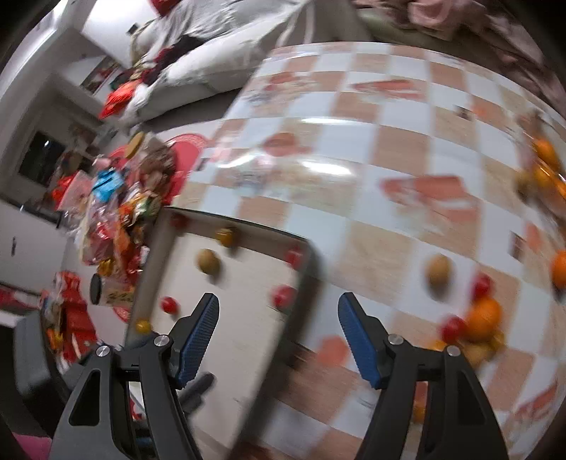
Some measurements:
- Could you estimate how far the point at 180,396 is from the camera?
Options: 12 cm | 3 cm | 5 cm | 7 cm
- 12 cm
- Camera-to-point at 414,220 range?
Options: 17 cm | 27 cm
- 17 cm
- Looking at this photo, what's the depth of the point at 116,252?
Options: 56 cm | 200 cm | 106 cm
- 56 cm
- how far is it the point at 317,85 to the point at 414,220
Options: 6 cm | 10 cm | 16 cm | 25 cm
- 25 cm
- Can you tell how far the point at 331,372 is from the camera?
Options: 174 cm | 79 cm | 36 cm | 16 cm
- 16 cm
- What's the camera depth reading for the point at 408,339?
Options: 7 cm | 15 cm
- 15 cm
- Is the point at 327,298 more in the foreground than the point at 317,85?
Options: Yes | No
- Yes
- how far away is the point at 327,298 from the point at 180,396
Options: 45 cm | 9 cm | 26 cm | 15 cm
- 15 cm
